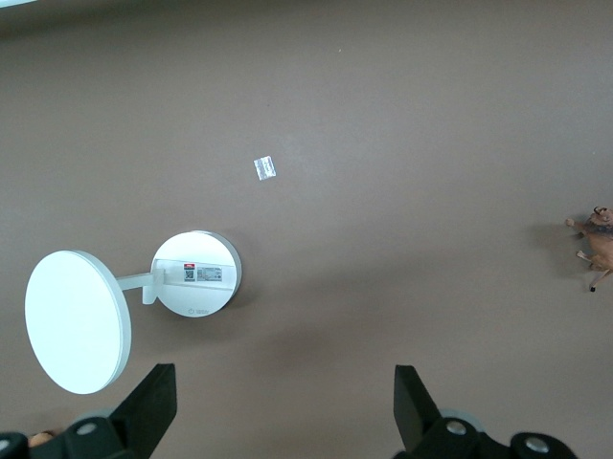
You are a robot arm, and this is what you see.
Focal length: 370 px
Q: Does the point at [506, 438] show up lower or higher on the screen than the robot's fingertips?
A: lower
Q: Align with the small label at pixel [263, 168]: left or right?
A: left
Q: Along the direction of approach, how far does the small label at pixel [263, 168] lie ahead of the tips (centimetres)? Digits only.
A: 37.6
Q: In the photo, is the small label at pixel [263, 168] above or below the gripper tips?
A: above
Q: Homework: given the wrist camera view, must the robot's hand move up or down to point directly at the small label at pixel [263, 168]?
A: up
